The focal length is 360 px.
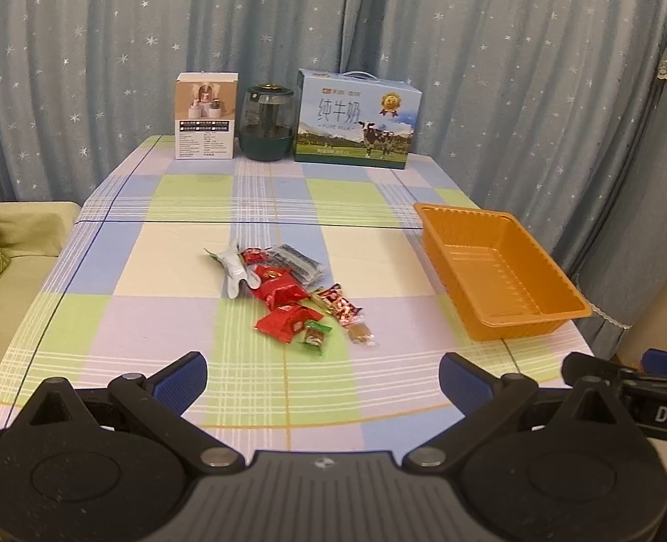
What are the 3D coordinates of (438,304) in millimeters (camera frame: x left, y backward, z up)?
(-149, -489, -48)

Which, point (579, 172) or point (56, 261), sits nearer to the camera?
point (56, 261)

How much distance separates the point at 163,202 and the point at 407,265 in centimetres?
43.7

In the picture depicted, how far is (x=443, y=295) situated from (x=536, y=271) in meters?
0.18

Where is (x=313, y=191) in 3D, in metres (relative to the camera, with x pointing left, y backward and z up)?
(0.038, -0.685, 0.155)

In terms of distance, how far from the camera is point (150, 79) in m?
0.78

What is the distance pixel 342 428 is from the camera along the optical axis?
0.32 m

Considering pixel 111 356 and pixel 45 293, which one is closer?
pixel 111 356

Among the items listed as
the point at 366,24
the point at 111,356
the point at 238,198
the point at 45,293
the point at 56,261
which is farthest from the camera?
the point at 366,24

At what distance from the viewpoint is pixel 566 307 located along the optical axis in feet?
1.50

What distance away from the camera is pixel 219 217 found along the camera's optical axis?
0.57 m

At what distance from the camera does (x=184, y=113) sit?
2.185 feet

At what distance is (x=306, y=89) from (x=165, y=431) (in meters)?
0.76

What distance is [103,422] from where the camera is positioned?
0.08 meters

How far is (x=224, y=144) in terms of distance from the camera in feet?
2.41

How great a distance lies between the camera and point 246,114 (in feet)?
2.33

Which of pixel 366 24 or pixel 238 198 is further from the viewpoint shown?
pixel 366 24

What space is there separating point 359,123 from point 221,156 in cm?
32.3

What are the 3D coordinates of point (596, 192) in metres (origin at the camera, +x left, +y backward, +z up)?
(-1.136, -1.201, 0.332)

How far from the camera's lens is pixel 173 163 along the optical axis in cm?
70.7

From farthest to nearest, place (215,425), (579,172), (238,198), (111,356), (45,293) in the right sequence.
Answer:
(579,172), (238,198), (45,293), (111,356), (215,425)

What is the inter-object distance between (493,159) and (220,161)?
0.95 metres

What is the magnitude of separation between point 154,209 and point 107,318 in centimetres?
25.3
